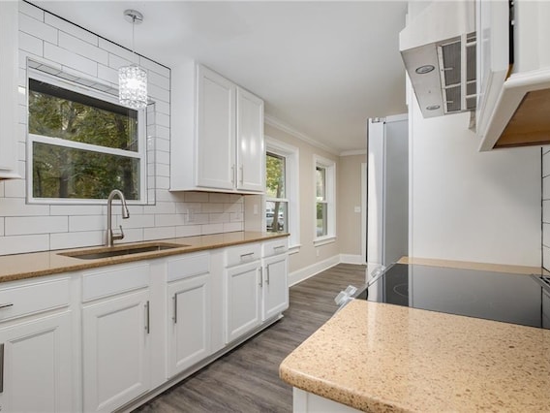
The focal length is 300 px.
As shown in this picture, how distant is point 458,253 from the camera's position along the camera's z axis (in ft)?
5.11

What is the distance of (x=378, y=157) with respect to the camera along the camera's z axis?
204 cm

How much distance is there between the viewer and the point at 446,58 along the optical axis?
2.62 ft

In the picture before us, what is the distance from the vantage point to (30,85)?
174 centimetres

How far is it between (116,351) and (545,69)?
1.89 meters

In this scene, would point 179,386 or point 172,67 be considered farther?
point 172,67

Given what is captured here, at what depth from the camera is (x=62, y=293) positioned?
1.31m

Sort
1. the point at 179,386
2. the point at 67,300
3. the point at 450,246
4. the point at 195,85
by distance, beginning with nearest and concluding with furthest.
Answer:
the point at 67,300 < the point at 450,246 < the point at 179,386 < the point at 195,85

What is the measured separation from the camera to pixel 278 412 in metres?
1.68

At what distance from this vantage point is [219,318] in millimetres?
2205

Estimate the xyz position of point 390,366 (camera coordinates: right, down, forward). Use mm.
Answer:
(206, 285, 532)

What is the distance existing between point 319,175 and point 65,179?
441 centimetres

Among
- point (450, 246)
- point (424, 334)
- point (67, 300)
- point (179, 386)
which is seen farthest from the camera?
point (179, 386)

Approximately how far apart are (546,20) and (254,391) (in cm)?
210

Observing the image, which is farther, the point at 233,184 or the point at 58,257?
the point at 233,184

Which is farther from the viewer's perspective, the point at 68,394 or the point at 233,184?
the point at 233,184

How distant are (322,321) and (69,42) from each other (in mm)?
3087

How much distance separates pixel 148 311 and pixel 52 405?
55cm

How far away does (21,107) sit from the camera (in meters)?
1.66

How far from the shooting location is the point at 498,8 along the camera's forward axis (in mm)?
395

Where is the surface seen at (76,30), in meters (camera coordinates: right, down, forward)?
(-1.28, -1.14, 1.89)

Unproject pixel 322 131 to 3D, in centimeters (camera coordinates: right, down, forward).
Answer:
(73, -115, 455)

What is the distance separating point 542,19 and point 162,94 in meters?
2.55
